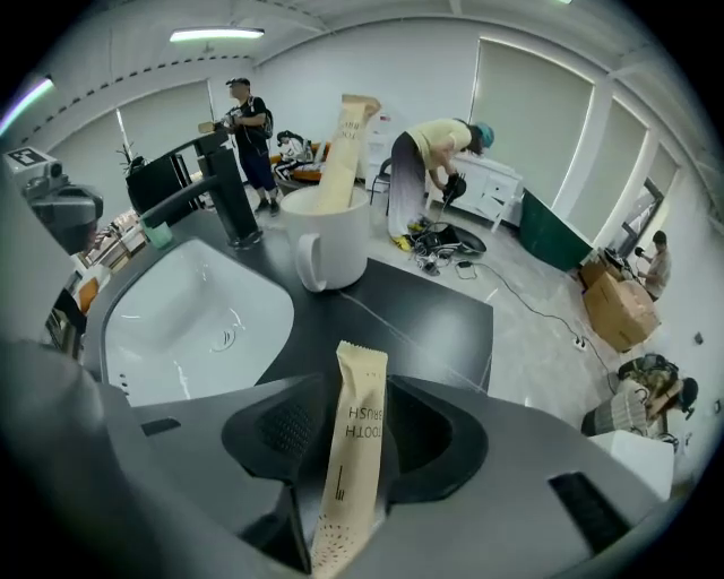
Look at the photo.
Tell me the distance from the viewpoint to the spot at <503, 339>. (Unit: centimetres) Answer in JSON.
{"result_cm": 93.1}
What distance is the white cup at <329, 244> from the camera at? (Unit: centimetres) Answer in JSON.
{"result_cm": 13.7}
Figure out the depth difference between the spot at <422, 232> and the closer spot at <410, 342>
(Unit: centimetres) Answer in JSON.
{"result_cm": 130.9}
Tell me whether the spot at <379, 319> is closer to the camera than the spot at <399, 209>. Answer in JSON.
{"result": true}
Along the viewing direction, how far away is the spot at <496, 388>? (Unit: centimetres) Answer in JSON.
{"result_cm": 74.1}
